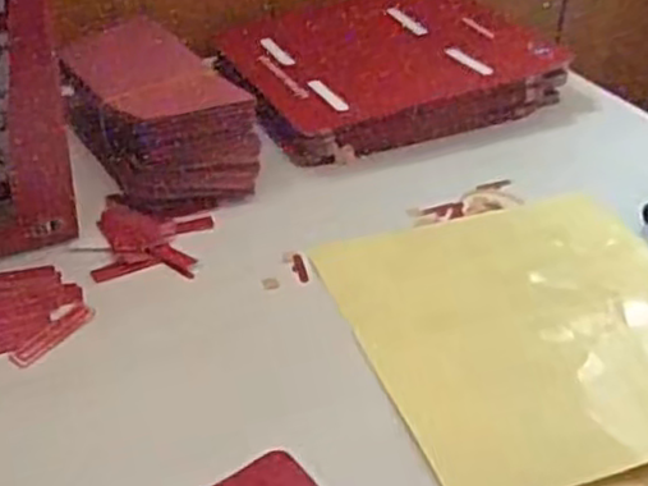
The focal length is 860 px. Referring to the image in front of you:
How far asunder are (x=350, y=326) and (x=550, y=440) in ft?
0.42

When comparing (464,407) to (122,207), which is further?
(122,207)

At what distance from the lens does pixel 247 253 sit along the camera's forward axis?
0.59 meters

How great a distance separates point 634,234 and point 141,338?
1.121 feet

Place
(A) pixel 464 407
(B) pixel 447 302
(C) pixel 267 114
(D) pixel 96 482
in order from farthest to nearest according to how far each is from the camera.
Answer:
(C) pixel 267 114 > (B) pixel 447 302 > (A) pixel 464 407 > (D) pixel 96 482

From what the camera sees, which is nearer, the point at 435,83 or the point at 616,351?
the point at 616,351

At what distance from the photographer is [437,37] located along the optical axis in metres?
0.80

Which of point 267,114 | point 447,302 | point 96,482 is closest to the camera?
point 96,482

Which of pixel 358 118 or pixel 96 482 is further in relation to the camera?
pixel 358 118

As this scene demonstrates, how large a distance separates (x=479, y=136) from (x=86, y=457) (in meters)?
0.43

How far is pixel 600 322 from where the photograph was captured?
552 mm

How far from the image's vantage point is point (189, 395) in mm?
491

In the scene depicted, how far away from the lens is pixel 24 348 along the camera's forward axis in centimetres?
50.2

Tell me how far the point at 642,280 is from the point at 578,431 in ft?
0.47

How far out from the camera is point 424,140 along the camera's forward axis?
732 millimetres

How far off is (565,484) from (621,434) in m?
0.05

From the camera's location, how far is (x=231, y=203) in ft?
2.08

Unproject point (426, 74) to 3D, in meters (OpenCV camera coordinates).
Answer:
(0.086, -0.147, 0.762)

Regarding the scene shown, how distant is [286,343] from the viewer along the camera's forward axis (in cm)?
52.7

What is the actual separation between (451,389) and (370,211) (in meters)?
0.18

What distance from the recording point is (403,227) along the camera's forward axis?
628mm

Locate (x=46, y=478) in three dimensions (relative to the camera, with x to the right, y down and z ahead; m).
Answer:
(-0.146, 0.124, 0.438)

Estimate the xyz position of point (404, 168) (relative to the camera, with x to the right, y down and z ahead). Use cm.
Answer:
(6.2, -6.1, 70.3)
